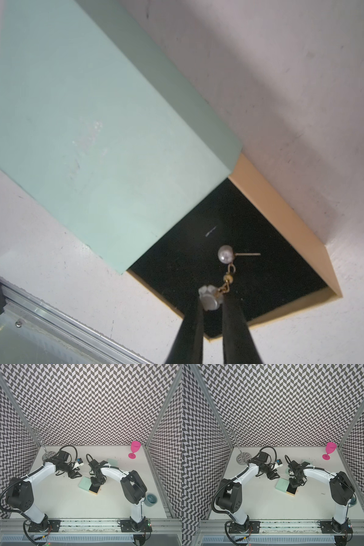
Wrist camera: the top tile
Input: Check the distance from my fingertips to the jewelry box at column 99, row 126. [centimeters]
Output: Estimated at 8.5 cm.
